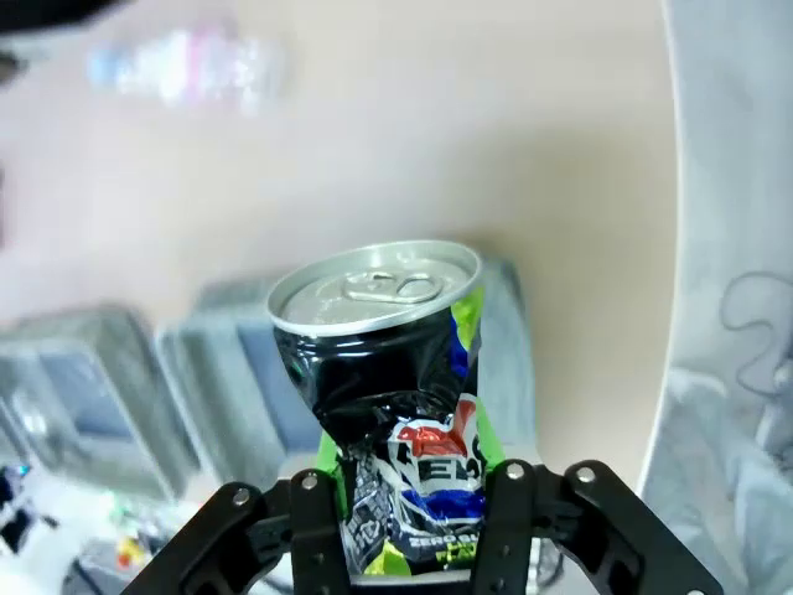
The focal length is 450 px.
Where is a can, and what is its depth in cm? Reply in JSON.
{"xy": [376, 322], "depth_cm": 10.8}
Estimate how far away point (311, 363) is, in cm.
11.2
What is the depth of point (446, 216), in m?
0.313
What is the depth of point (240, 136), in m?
0.314
